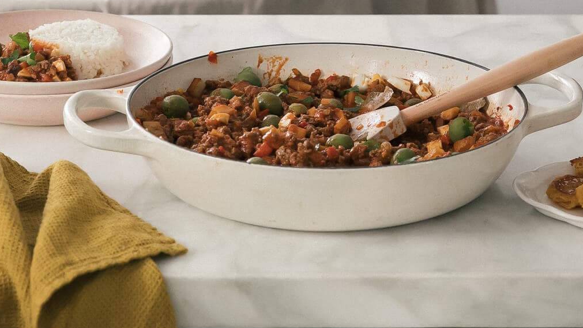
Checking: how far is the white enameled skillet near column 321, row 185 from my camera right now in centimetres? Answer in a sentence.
The camera is separated from the white enameled skillet near column 321, row 185 by 102.2 cm.
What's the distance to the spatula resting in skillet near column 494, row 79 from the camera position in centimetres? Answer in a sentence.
The camera is separated from the spatula resting in skillet near column 494, row 79 by 111.4 cm.
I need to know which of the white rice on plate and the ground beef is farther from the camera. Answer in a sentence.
Depth comparison of the white rice on plate and the ground beef: the farther is the white rice on plate.
